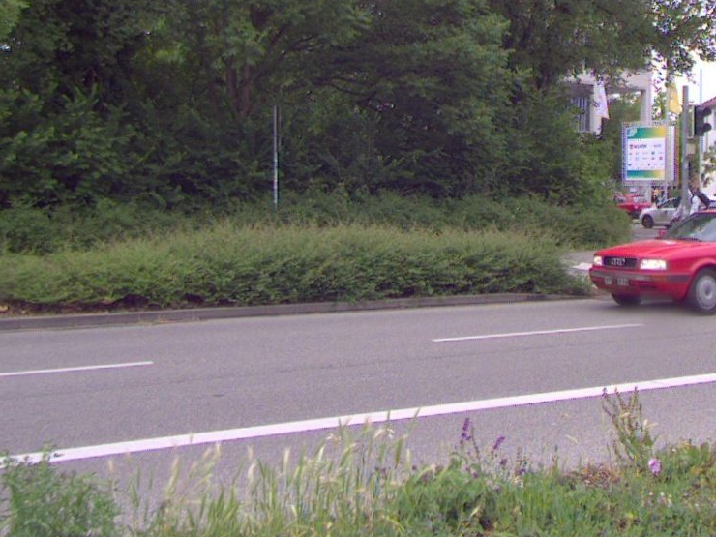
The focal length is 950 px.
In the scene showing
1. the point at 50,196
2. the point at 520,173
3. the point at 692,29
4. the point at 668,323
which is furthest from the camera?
the point at 692,29

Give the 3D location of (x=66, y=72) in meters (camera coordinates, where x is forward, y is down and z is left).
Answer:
(20.82, -4.12, 6.32)

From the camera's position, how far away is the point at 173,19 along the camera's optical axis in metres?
18.0

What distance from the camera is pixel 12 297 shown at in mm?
11946

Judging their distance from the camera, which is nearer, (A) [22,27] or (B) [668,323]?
(B) [668,323]

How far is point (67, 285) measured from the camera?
1211cm

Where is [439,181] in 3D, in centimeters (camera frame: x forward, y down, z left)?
(2300, -203, -199)

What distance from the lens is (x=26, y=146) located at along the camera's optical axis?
713 inches

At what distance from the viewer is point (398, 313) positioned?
11.9m

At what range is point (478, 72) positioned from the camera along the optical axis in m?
24.0

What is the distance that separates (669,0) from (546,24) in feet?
14.8

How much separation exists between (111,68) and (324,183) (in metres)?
5.30

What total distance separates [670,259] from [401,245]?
3802 millimetres

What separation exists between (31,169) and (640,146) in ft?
138

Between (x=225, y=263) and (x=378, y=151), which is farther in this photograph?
(x=378, y=151)

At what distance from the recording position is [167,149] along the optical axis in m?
20.4

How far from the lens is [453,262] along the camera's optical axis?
14220mm

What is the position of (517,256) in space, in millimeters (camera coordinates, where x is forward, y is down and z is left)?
(14664, -176, -2473)

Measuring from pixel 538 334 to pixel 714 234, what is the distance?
4344mm

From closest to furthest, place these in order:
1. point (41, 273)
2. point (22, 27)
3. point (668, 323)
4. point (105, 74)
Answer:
point (668, 323)
point (41, 273)
point (22, 27)
point (105, 74)

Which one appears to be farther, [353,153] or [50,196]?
[353,153]

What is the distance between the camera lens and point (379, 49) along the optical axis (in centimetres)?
2283

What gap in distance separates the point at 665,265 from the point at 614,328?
109 inches
